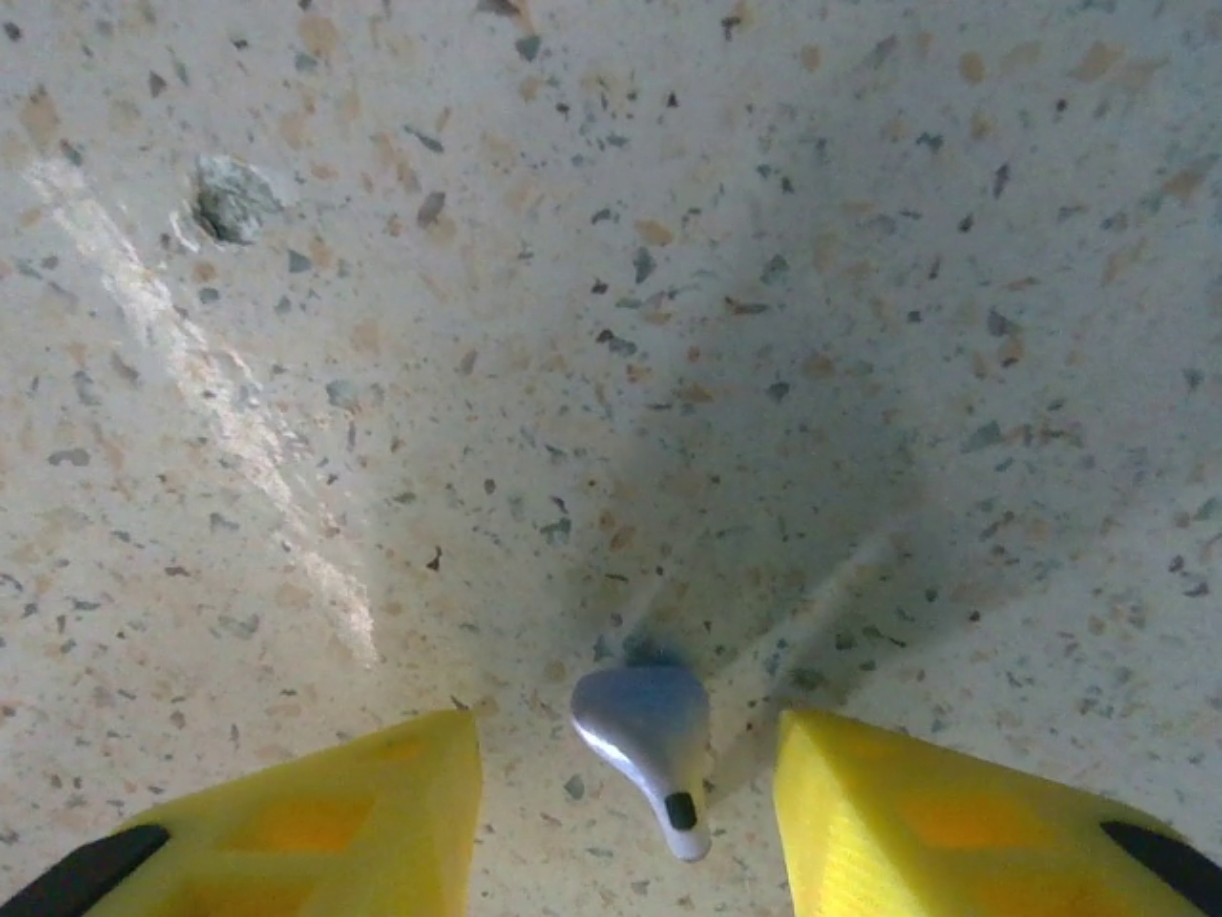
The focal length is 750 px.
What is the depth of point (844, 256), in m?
0.07
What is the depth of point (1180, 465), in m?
0.08
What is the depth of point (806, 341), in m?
0.08
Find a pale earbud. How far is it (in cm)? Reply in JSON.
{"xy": [642, 723], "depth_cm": 8.4}
